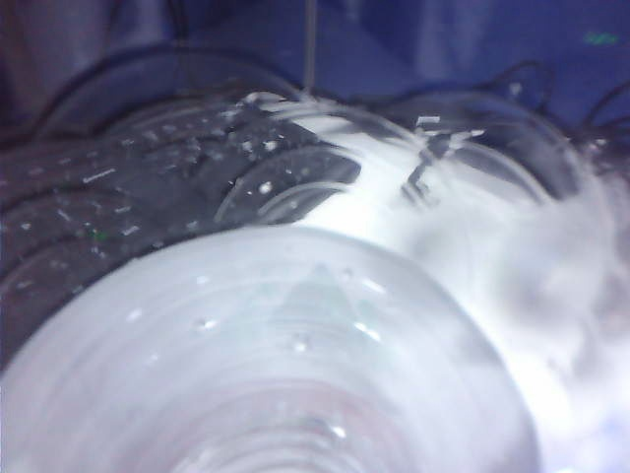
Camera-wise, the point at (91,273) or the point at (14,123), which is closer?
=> point at (91,273)
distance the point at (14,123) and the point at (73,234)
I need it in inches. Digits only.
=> 5.0
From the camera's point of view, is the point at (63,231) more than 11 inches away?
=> No
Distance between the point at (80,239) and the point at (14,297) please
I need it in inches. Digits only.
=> 1.5
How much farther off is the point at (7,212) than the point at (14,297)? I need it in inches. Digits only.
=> 1.3
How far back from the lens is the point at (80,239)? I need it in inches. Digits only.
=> 8.7
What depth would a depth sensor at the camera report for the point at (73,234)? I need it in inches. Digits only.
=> 8.8
